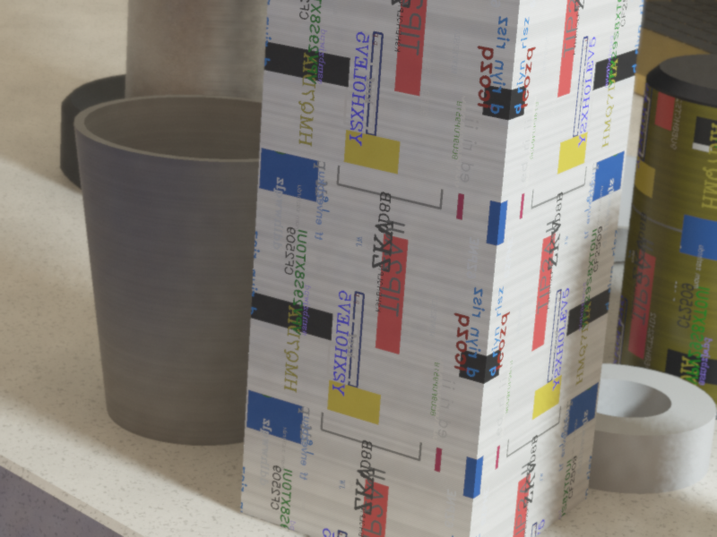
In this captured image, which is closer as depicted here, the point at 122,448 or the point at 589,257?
the point at 589,257

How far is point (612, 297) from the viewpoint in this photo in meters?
0.760

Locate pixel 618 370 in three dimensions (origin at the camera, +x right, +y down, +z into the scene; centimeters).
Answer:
(8.4, 3.3, 62.9)

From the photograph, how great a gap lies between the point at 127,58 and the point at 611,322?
262 millimetres

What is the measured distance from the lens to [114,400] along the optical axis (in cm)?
60.4

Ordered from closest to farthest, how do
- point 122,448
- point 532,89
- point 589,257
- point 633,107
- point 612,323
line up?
1. point 532,89
2. point 589,257
3. point 122,448
4. point 612,323
5. point 633,107

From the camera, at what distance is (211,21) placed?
0.824 m

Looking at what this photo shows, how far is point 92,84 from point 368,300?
16.23 inches

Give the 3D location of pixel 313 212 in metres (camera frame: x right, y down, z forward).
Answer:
(-0.012, -0.015, 0.514)

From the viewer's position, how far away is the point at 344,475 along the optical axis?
0.528m

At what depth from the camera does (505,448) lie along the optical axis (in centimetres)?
51.8

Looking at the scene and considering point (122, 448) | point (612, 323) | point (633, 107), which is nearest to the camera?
point (122, 448)

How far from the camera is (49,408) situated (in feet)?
2.020

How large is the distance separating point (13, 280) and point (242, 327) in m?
0.178

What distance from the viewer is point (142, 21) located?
2.754ft

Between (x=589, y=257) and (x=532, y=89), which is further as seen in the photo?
(x=589, y=257)

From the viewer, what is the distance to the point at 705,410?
1.970 feet

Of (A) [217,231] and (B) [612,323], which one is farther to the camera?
(B) [612,323]

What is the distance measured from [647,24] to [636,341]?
636 mm

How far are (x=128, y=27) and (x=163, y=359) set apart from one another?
306 mm

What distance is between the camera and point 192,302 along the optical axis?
22.61 inches

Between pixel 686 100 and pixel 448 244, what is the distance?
0.515 feet

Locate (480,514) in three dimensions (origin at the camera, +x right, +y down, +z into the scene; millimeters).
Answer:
(32, 65, 514)
